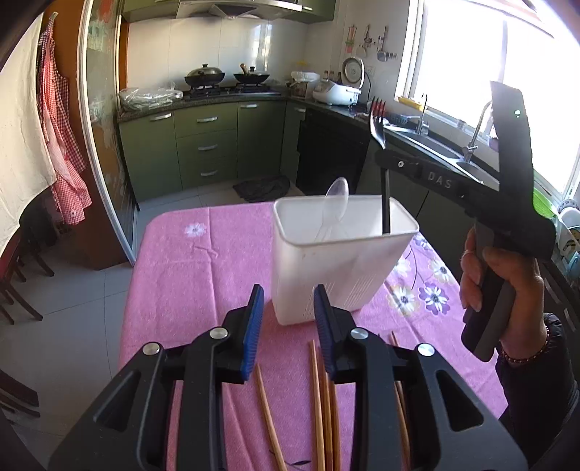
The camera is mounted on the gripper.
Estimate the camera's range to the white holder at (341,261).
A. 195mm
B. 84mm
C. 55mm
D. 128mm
A
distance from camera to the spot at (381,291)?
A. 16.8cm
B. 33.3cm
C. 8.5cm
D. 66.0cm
B
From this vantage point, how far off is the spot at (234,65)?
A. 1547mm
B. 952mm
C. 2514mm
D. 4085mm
A
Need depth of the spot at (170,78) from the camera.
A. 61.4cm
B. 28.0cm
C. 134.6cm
C
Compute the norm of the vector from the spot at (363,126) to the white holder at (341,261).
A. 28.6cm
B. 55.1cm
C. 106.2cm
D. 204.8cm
C
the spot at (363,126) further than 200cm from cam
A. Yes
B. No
B
